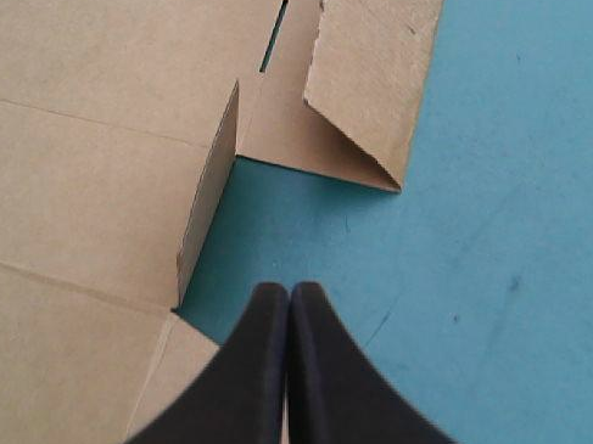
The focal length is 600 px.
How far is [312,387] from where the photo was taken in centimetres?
8.4

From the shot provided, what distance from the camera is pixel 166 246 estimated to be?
34.7 cm

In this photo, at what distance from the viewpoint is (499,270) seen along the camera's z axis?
13.06 inches

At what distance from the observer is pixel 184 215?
0.353 metres

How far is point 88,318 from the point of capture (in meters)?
0.336

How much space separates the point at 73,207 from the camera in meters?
0.358

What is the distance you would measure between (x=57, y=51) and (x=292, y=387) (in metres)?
0.363

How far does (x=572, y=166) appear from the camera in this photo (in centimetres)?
34.9

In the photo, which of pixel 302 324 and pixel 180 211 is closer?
pixel 302 324

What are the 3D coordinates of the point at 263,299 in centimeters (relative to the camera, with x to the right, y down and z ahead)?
(-0.6, 1.4, 11.0)

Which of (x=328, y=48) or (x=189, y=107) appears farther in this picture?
(x=189, y=107)

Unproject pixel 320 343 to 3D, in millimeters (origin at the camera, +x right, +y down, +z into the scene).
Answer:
(4, 19, 95)

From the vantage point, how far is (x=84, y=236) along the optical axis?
0.351 m

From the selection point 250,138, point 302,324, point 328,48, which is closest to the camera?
point 302,324

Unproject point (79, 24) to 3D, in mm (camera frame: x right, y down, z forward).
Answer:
(-149, -135, 402)

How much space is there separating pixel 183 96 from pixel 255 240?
0.354ft

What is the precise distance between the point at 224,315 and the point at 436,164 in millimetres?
149

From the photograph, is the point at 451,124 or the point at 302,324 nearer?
the point at 302,324

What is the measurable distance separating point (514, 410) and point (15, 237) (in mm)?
287

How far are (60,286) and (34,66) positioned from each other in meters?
0.154

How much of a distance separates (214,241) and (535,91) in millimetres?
212

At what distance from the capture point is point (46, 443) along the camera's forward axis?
0.317 meters

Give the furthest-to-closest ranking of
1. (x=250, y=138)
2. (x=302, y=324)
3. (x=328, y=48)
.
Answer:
1. (x=250, y=138)
2. (x=328, y=48)
3. (x=302, y=324)
